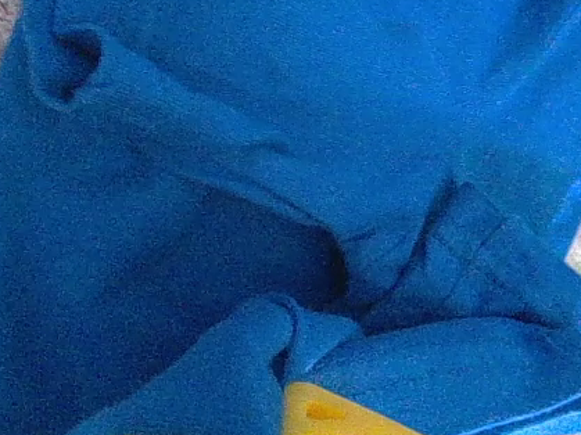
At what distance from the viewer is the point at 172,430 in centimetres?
7.2

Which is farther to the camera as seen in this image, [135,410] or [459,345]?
[459,345]

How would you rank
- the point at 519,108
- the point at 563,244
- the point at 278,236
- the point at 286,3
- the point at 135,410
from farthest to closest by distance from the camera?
the point at 563,244
the point at 519,108
the point at 278,236
the point at 286,3
the point at 135,410

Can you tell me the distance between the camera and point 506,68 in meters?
0.171

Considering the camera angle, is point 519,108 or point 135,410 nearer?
point 135,410

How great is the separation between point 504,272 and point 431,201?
28mm

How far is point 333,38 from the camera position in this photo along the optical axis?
0.132m

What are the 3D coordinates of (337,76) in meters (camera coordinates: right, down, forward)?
(0.012, -0.035, 0.137)

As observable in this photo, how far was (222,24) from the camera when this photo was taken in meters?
0.117

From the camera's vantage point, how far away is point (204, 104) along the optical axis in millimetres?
118

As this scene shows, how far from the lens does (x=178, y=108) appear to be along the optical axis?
11.3cm

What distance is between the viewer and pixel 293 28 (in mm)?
125

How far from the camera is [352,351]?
0.407 feet

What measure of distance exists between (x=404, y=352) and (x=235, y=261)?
48mm

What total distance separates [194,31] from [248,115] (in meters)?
0.023

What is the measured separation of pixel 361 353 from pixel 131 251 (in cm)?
5.8

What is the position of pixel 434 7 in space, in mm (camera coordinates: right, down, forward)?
(39, -57, 148)

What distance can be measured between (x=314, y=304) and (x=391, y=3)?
0.275ft

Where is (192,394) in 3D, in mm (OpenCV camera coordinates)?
(-14, 24, 74)

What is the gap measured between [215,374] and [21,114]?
0.067 meters

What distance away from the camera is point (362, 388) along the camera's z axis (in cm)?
12.0

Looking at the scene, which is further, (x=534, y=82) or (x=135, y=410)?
(x=534, y=82)

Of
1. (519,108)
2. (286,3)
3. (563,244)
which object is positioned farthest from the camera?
(563,244)
